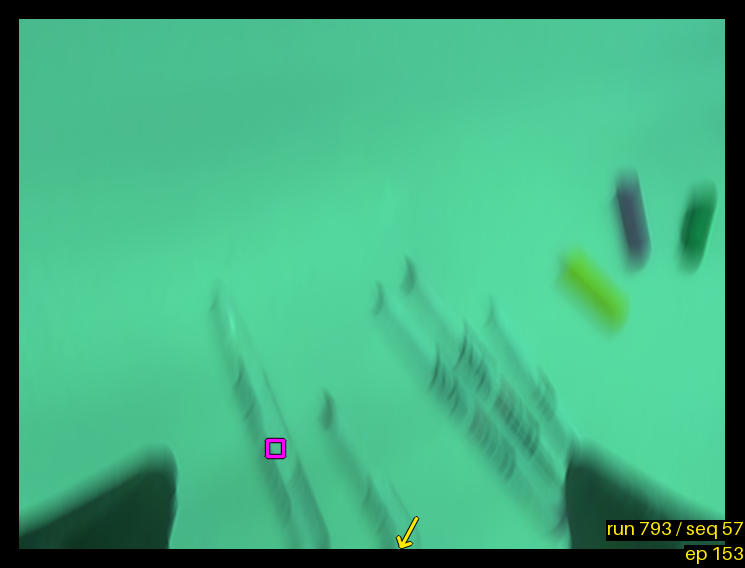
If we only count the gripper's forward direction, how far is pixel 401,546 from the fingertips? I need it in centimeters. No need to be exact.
5 cm.
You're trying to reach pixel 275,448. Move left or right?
Left.
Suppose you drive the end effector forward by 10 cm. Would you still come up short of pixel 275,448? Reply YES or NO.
NO.
